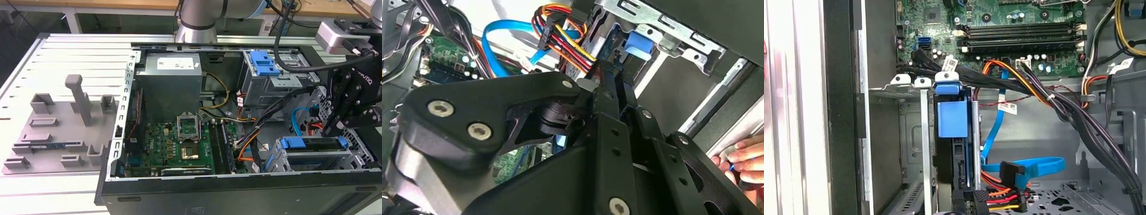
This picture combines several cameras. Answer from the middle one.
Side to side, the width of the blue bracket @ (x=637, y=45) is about 0.017 metres.
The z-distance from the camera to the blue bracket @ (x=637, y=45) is 0.161 metres.
